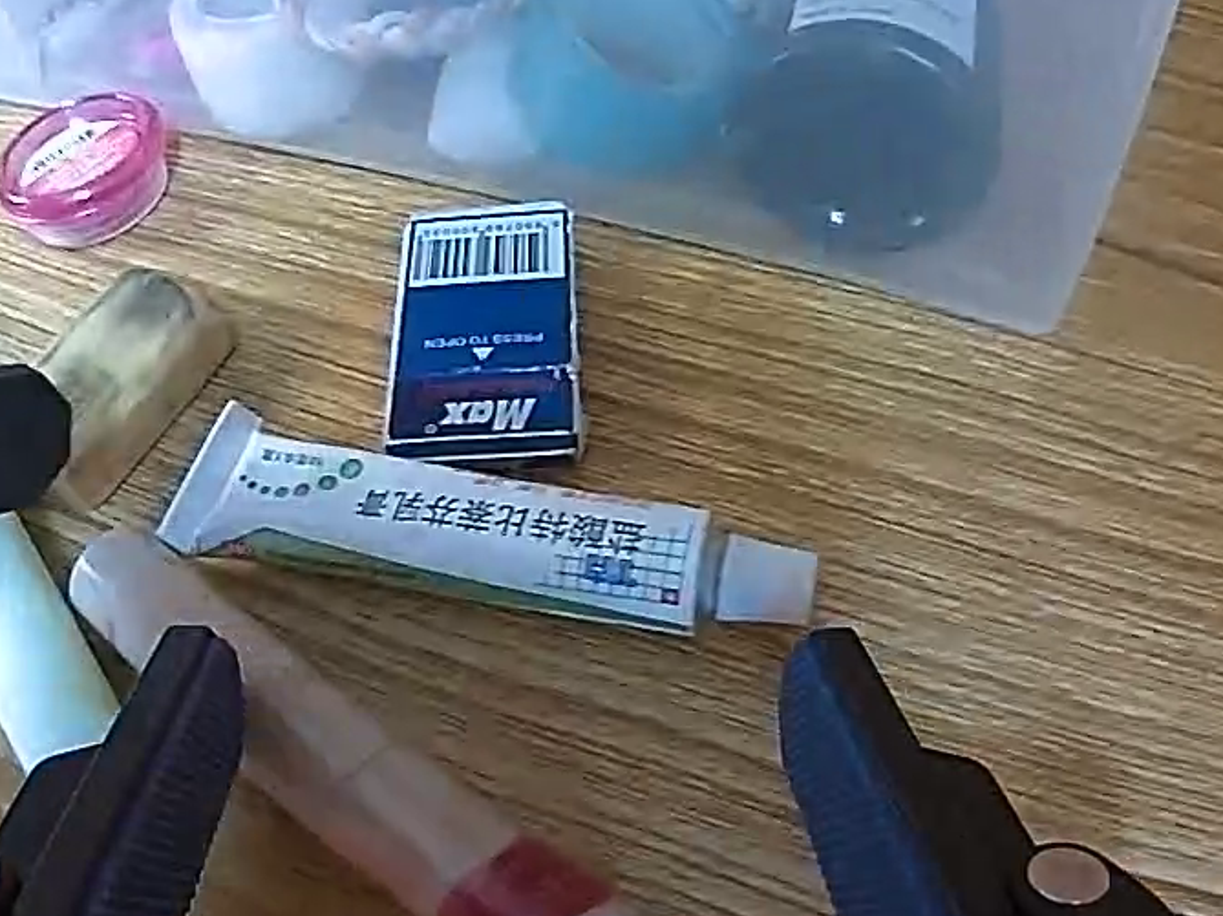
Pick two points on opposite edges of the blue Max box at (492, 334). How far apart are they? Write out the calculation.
Real size ≈ 2.8 cm
Endpoints: (392, 334), (578, 334)
Size in pixels = 578 - 392 = 186 px
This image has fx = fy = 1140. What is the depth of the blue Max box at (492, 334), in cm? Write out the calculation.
Distance from the camera = focal length · real size / size in pixels = 1140 · 2.8 / 186 = 17.2 cm
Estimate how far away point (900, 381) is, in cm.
16.1
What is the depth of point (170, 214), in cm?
20.7
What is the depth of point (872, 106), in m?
0.145
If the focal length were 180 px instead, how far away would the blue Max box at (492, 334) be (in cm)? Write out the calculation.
Distance from the camera = focal length · real size / size in pixels = 180 · 2.8 / 186 = 2.7 cm
